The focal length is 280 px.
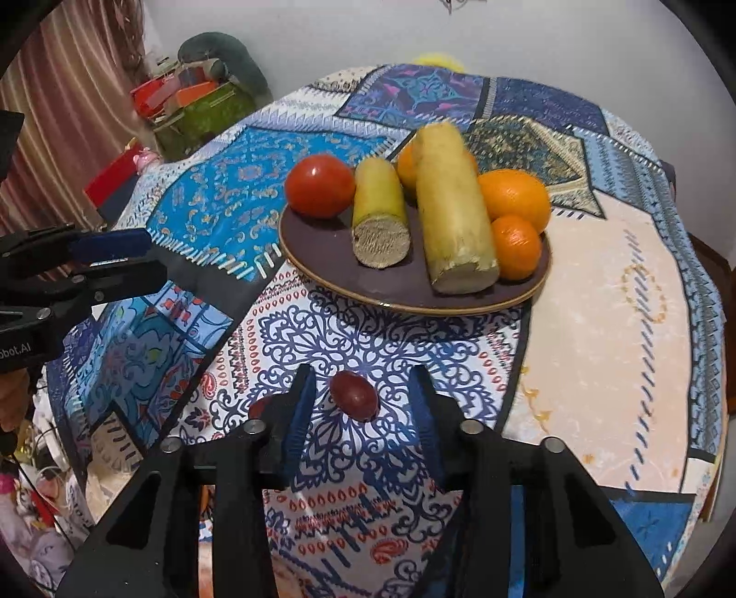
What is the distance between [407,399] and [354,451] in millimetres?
37

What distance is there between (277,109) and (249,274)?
1.170 feet

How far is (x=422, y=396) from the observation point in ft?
0.31

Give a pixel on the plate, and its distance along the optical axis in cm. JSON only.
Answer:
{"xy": [414, 295], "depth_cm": 14.8}

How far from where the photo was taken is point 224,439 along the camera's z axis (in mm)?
70

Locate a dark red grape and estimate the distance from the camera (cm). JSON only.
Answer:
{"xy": [354, 396], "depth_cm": 13.0}

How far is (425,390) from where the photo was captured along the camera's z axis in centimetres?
9.7

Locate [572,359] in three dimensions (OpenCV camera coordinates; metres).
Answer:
(0.124, 0.032, 0.129)

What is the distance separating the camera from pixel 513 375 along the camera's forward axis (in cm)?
13.3

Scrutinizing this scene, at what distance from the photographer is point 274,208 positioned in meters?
0.23

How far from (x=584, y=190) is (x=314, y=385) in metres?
0.32

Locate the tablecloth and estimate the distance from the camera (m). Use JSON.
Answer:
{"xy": [594, 295], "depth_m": 0.146}

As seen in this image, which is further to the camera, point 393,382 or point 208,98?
point 208,98

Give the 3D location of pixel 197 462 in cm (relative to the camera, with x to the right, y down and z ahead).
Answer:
(-4.6, 4.5, 6.2)

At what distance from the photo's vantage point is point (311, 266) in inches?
6.20

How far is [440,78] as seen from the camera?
372 mm

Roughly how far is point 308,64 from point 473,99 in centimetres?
114.4

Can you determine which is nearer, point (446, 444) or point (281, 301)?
point (446, 444)

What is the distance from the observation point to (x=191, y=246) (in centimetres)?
23.9
